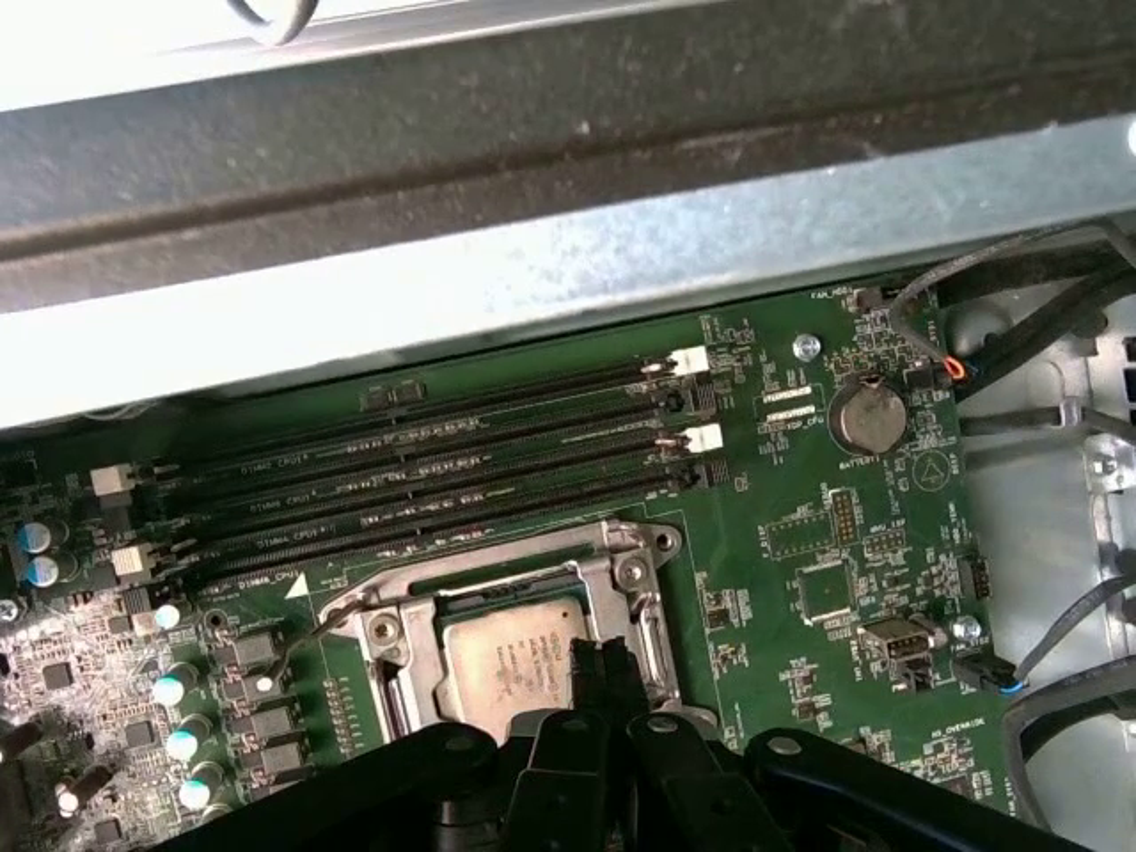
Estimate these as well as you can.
The physical width of the coin battery comes out to 2.3 cm.
